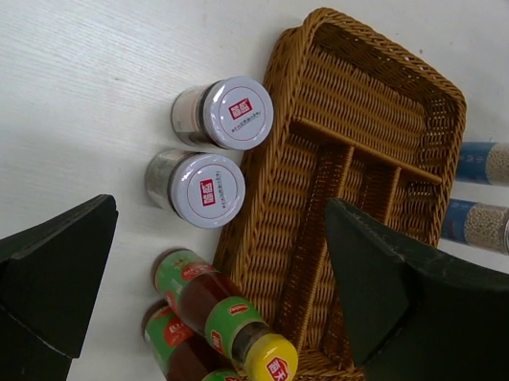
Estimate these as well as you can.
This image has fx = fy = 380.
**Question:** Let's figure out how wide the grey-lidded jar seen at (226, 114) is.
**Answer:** 5.4 centimeters or so.

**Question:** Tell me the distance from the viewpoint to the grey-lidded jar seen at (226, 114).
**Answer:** 30.4 centimeters.

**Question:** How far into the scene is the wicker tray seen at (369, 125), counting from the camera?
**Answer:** Somewhere near 50.1 centimeters.

